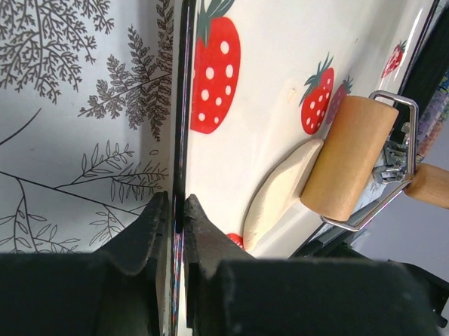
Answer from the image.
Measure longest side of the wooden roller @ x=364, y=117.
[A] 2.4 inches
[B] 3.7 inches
[B] 3.7 inches

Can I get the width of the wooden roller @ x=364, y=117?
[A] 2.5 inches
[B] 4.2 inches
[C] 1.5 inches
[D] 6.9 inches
[C] 1.5 inches

